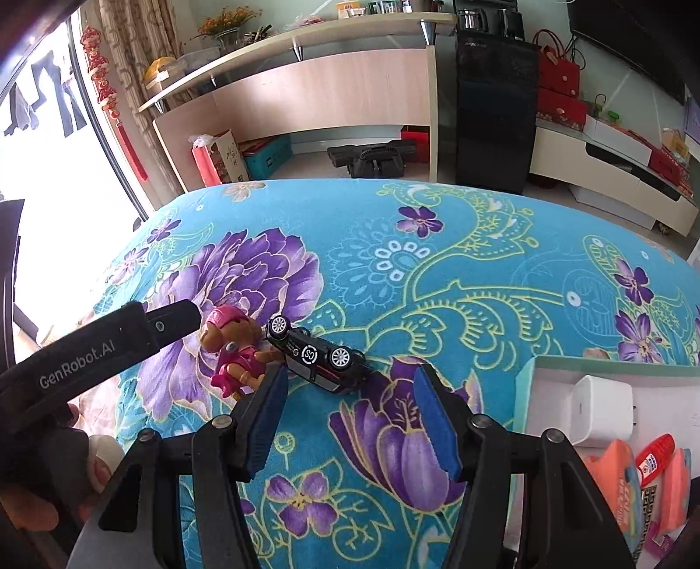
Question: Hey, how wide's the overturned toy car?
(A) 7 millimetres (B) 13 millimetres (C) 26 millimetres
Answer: (C) 26 millimetres

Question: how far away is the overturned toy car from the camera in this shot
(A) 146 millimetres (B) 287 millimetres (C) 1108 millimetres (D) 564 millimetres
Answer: (A) 146 millimetres

